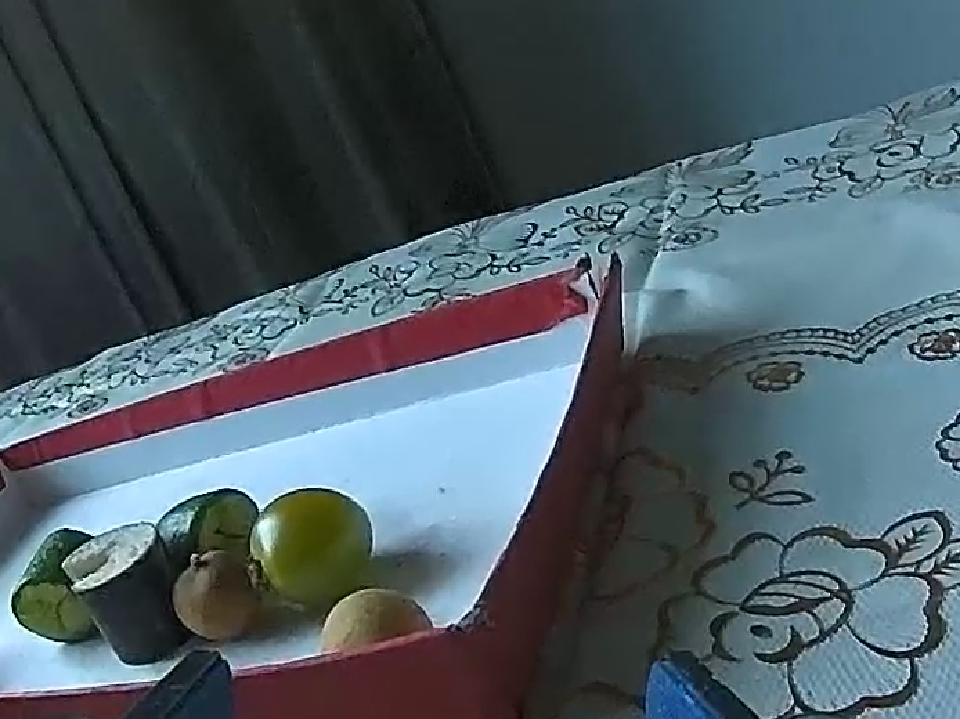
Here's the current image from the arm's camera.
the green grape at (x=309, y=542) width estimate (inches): 1.4
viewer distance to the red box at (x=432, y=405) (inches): 15.4
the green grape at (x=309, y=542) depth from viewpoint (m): 0.294
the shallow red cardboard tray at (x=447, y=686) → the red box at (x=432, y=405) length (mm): 187
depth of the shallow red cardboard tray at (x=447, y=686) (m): 0.216
